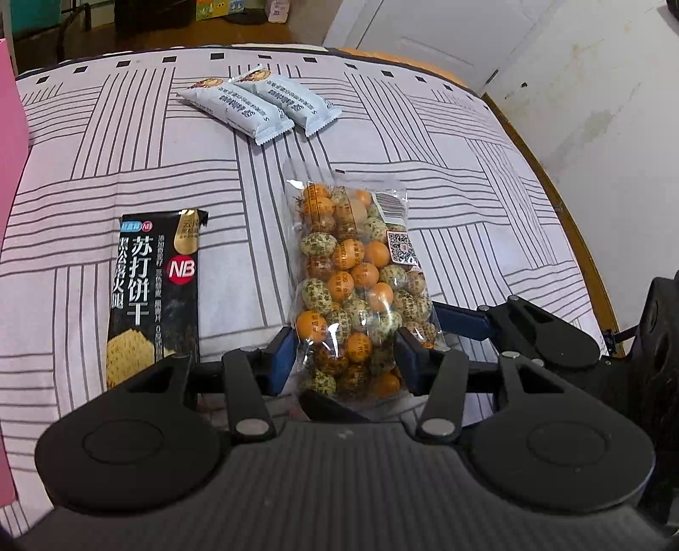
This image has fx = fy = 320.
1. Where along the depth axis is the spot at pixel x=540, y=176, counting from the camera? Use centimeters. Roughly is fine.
133
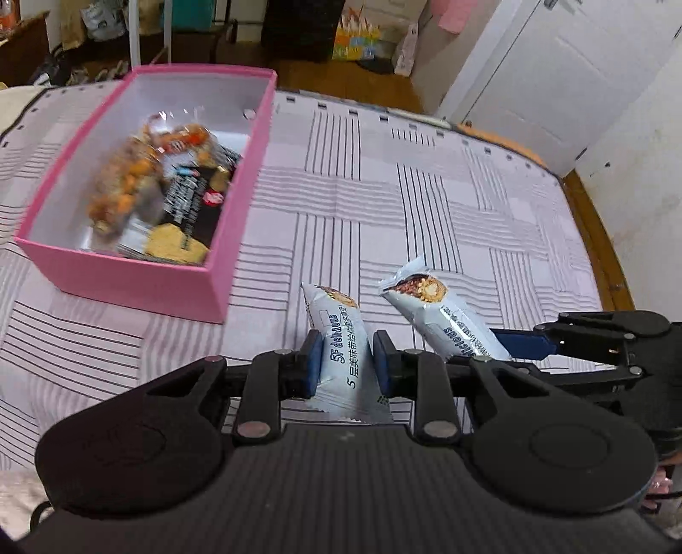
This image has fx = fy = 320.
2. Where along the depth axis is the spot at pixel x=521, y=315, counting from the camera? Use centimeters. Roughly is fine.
38
